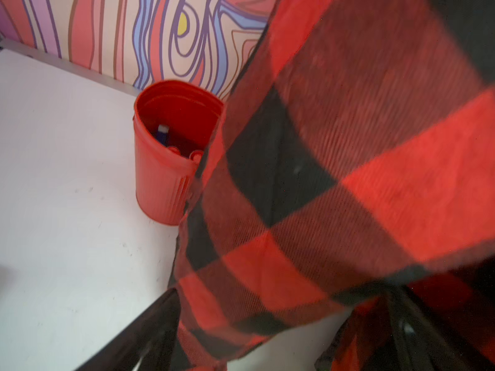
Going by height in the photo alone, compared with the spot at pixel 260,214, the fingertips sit lower.
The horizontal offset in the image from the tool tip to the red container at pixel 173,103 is 12.6 cm to the left.
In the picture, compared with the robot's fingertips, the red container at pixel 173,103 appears higher.
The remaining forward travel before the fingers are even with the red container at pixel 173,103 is 20.5 cm.
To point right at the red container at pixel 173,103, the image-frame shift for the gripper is up.
